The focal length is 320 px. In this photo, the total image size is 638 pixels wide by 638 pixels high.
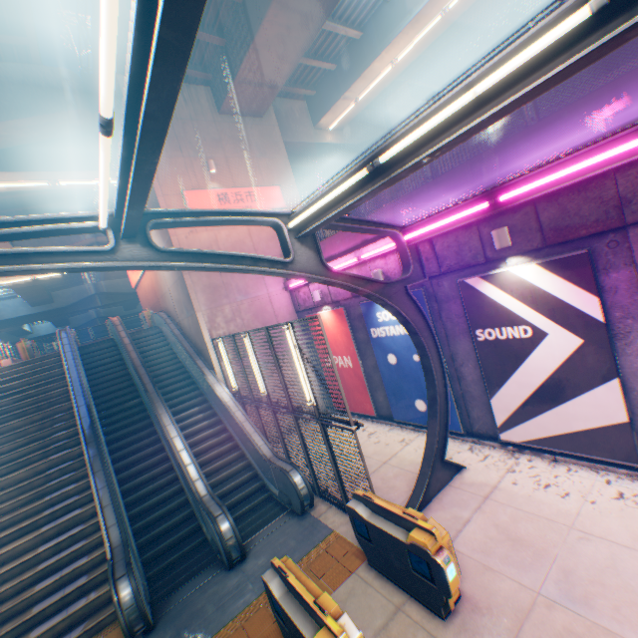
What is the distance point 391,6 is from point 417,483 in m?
16.4

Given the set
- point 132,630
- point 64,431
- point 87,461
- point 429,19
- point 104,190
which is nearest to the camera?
point 104,190

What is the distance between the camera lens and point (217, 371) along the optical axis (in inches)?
488

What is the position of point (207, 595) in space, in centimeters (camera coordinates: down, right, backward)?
(569, -229, -657)

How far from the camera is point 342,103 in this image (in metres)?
15.6

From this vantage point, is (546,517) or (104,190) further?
(546,517)

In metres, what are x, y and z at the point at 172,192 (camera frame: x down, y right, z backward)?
(-4.83, -5.59, -12.22)

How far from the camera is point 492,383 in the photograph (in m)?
8.03

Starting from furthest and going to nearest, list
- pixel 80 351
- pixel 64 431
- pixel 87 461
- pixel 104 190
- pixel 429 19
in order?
pixel 80 351 > pixel 429 19 > pixel 64 431 > pixel 87 461 > pixel 104 190

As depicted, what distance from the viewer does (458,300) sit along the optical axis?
828 centimetres

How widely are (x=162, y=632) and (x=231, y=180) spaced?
14092 mm

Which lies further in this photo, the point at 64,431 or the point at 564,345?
the point at 64,431

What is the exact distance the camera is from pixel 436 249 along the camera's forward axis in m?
8.33

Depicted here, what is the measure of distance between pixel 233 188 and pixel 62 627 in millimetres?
13841

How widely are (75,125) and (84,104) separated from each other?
87cm

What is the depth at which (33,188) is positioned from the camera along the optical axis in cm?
1230

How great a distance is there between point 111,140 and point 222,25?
42.1ft

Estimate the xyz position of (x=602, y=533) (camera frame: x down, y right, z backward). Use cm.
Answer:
(362, 478, -538)

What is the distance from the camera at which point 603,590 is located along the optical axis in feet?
15.0

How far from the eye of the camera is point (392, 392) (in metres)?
11.0

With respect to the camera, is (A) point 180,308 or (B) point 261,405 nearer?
(B) point 261,405

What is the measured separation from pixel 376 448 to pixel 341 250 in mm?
6715

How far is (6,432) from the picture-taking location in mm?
10070
